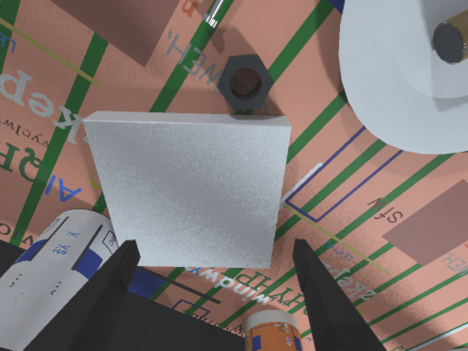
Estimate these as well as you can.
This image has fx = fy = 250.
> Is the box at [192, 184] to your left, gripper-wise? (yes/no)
Yes.
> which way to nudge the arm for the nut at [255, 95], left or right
Right, as far as I can tell.
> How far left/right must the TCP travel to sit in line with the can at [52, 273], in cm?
Estimate: 11.6 centimeters to the left.
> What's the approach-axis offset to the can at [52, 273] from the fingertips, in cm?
About 1.7 centimeters, forward only.
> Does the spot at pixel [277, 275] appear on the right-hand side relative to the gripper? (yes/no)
Yes.
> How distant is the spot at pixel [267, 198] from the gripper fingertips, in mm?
Roughly 78 millimeters.
